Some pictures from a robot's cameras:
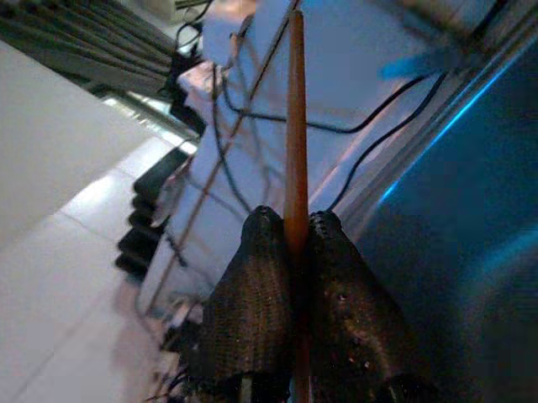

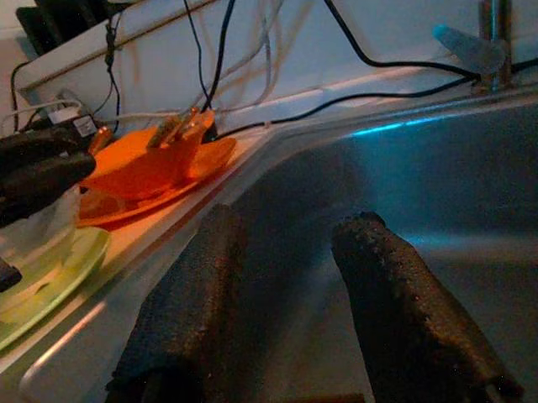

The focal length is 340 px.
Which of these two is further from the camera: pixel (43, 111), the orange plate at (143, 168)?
Pixel (43, 111).
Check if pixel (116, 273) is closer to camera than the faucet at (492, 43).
Yes.
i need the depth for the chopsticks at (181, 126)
~0.323 m.
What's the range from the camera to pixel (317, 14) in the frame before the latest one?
~0.373 m.
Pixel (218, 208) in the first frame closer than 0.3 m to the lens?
No.
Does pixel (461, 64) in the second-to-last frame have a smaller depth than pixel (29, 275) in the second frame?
No.
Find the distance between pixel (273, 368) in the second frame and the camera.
~0.320 m.
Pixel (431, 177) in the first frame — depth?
~0.360 m.
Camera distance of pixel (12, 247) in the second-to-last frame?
~0.900 m.
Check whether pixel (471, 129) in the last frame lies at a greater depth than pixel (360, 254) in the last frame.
Yes.
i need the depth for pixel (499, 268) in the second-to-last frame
~0.361 m.
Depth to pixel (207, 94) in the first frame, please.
~0.475 m.
